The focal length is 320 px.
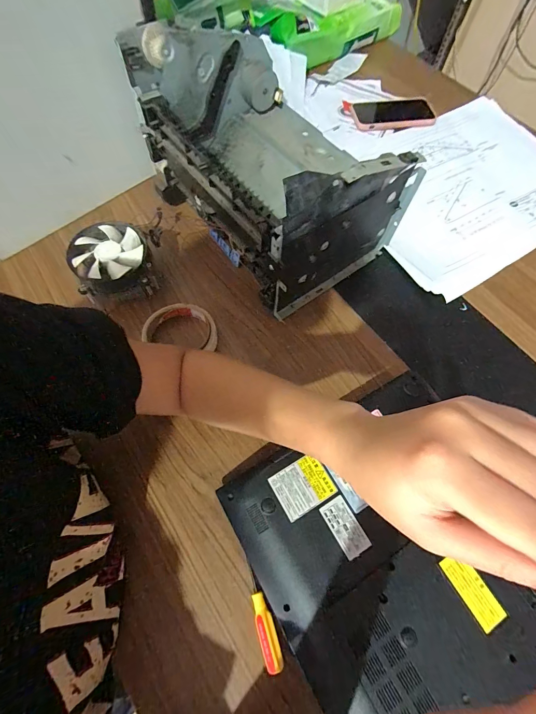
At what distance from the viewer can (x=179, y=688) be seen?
284 millimetres

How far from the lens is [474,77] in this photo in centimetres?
136.6

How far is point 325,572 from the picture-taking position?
0.962 ft

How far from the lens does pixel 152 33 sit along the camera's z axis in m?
0.361

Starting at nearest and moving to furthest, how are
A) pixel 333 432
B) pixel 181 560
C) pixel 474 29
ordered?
1. pixel 333 432
2. pixel 181 560
3. pixel 474 29

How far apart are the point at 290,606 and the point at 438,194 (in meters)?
0.605

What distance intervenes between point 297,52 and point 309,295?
551 millimetres

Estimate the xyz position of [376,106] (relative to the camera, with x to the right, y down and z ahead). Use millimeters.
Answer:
(213, -493, 636)

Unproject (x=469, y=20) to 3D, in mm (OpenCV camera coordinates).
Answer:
(807, -1348, 1296)

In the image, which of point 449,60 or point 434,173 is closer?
point 434,173

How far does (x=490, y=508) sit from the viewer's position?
0.118 m

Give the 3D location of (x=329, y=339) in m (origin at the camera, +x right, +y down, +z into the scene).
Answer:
(0.081, -0.023, 0.427)

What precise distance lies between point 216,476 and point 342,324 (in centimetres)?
24.8

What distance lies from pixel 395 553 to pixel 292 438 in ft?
0.581

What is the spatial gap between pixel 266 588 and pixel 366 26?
1.026 meters

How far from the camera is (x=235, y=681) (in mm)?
284

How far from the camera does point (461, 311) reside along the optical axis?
456 millimetres

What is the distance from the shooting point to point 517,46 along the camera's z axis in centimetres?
121.4

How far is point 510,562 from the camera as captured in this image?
0.420 ft

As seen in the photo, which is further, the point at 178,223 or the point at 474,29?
the point at 474,29

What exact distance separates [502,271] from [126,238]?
1.743 feet

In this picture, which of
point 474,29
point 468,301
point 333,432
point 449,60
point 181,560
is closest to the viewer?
point 333,432
